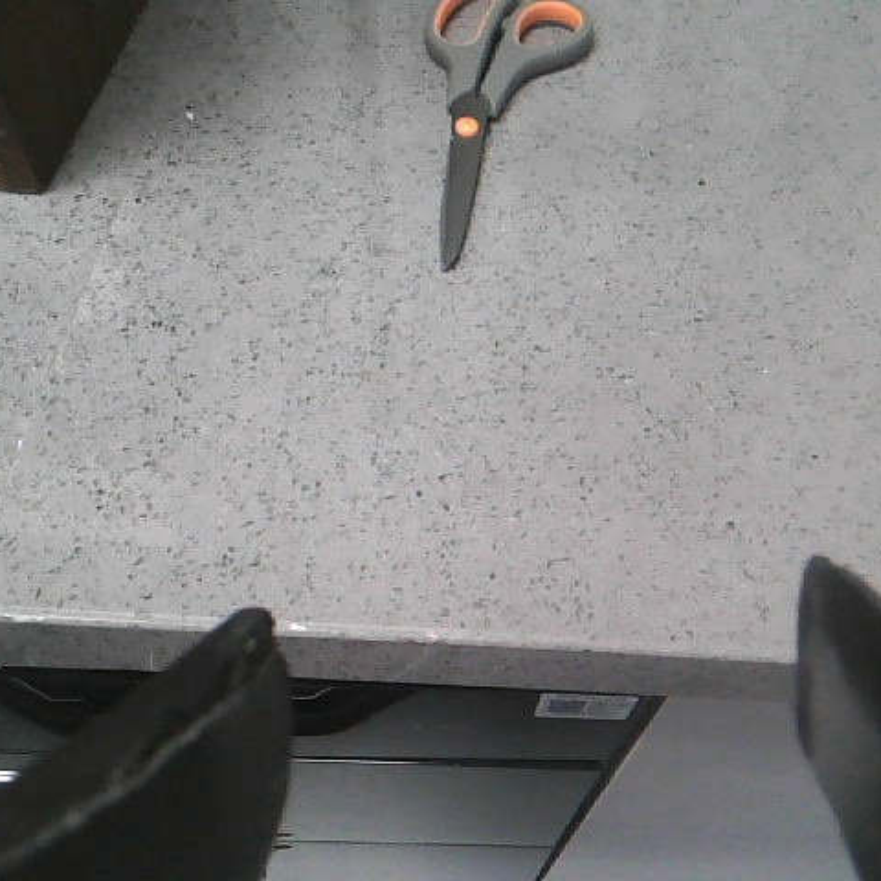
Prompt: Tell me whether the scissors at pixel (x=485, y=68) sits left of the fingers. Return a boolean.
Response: true

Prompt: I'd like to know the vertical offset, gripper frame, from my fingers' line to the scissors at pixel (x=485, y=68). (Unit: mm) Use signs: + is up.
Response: 75

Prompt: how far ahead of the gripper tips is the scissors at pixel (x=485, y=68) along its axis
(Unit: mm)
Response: 356

